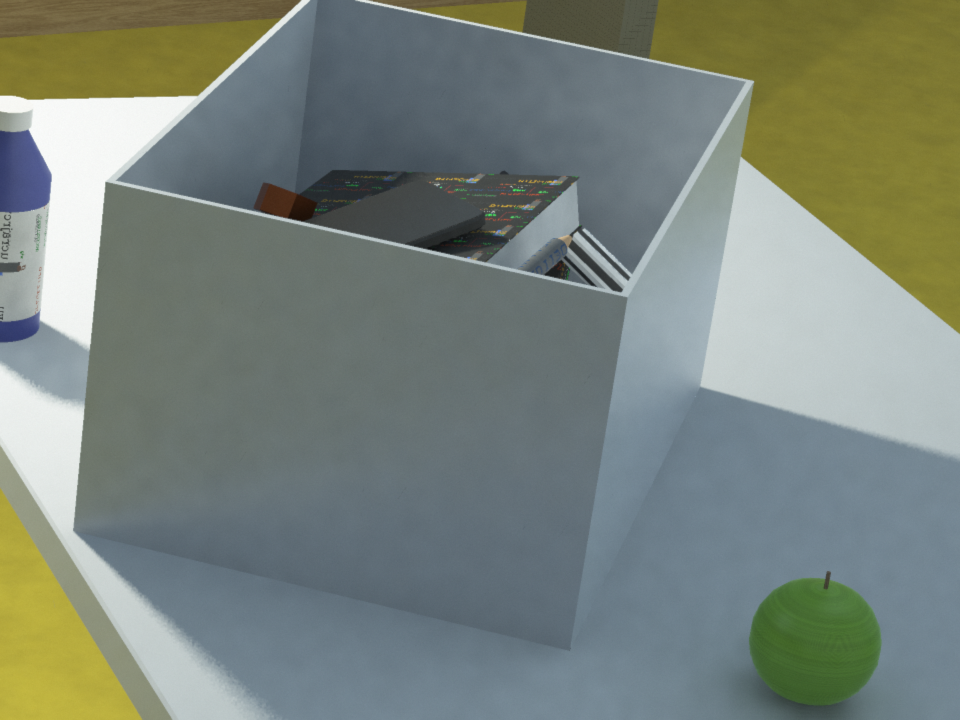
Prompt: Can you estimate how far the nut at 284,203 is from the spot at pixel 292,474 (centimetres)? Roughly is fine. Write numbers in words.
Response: nineteen centimetres

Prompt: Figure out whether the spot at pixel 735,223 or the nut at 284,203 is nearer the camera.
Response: the nut at 284,203

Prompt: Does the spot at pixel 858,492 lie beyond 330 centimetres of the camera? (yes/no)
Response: no

